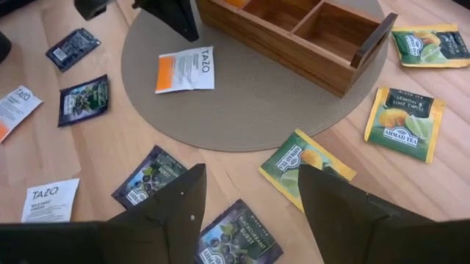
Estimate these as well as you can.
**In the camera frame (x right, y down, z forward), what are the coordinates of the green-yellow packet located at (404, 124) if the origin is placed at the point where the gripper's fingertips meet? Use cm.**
(17.1, -2.9, 14.2)

